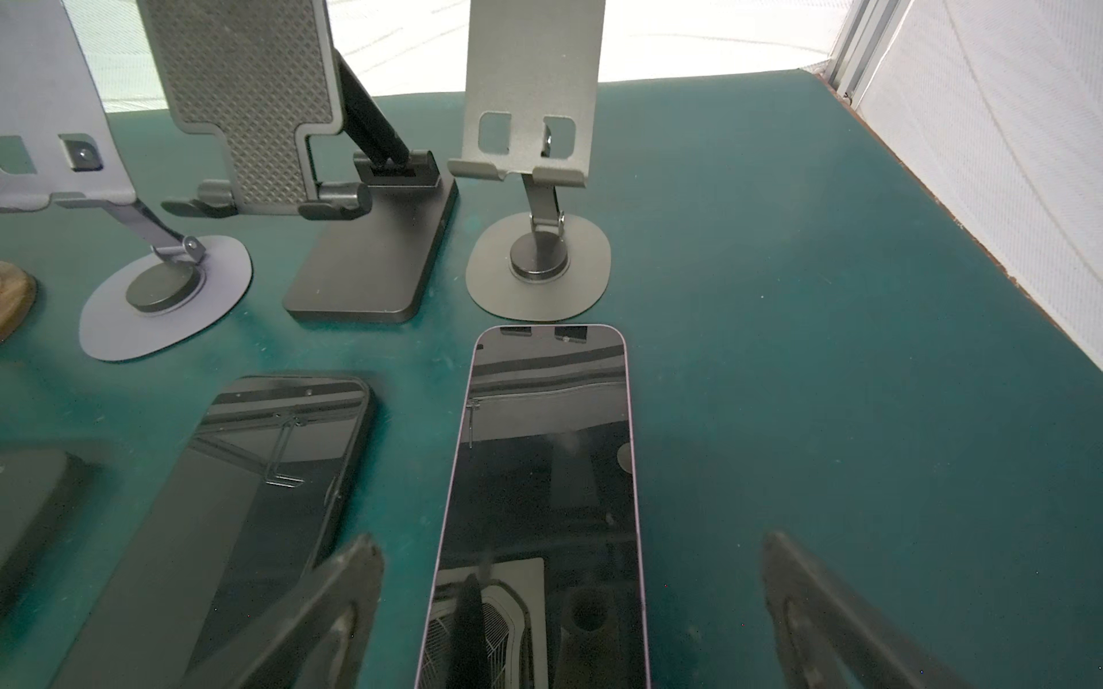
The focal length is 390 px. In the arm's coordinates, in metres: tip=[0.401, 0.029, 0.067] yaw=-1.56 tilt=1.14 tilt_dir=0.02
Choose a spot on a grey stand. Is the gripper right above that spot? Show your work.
Grey stand: pixel (542, 256)
Where the gripper would land: (557, 595)
Offset right in the image ≈ -0.009 m
Offset up in the image ≈ 0.160 m
Image right, in the arm's axes = (cos(yaw), sin(yaw)) = (cos(-1.56), sin(-1.56)) = (0.011, -1.000)
Image up, in the arm's axes = (-sin(yaw), cos(yaw)) = (1.000, 0.011)
Move = offset right × image right + offset up × image up = -0.009 × (0.011, -1.000) + 0.160 × (1.000, 0.011) = (0.160, 0.011) m
Target = tip + move = (0.401, 0.029) + (0.160, 0.011) = (0.561, 0.040) m
Distance to move = √(0.160² + 0.011²) = 0.160 m
Lined up (within 0.02 m)? 0.160 ≥ 0.02, so no
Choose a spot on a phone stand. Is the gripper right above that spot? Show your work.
Phone stand: pixel (258, 80)
Where the gripper would land: (557, 595)
Offset right in the image ≈ -0.112 m
Offset up in the image ≈ 0.143 m
Image right, in the arm's axes = (cos(yaw), sin(yaw)) = (cos(-1.56), sin(-1.56)) = (0.011, -1.000)
Image up, in the arm's axes = (-sin(yaw), cos(yaw)) = (1.000, 0.011)
Move = offset right × image right + offset up × image up = -0.112 × (0.011, -1.000) + 0.143 × (1.000, 0.011) = (0.142, 0.114) m
Target = tip + move = (0.401, 0.029) + (0.142, 0.114) = (0.543, 0.143) m
Distance to move = √(0.142² + 0.114²) = 0.182 m
Lined up (within 0.02 m)? 0.182 ≥ 0.02, so no
